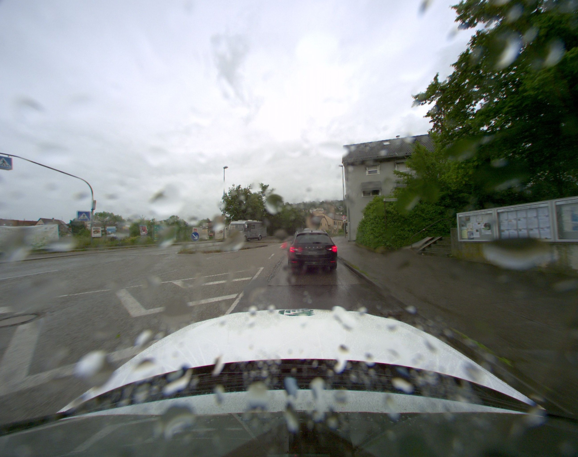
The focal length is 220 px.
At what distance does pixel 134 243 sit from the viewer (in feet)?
67.0

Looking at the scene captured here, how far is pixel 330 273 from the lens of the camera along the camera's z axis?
6.95 meters

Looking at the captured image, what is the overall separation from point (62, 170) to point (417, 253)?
25.4m

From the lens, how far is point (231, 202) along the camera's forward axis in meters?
32.1

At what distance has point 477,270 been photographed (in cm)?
628

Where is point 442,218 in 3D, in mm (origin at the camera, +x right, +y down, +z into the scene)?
(7352, -405, 10620)

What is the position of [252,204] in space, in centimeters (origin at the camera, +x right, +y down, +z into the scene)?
(-625, -350, 3321)

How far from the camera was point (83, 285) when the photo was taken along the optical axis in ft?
19.3

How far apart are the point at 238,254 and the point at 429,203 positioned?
11.5 m

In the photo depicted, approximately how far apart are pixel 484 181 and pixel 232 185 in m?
29.3

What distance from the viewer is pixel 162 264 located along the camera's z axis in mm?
9369

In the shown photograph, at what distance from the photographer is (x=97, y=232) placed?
18.1 metres

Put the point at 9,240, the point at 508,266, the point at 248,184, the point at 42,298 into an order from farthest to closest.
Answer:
1. the point at 248,184
2. the point at 9,240
3. the point at 508,266
4. the point at 42,298

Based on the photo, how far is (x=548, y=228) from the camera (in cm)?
561

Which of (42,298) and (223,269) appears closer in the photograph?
(42,298)

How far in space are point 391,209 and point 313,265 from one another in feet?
23.7

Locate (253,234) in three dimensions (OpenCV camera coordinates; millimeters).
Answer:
(-5123, 881, 28075)

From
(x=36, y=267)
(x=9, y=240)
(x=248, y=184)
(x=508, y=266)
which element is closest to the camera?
(x=508, y=266)

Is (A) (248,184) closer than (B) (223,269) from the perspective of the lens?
No

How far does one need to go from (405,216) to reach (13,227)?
25.6 meters

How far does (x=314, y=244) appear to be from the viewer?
686cm

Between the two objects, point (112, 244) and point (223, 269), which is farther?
point (112, 244)

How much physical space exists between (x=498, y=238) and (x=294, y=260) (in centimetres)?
649
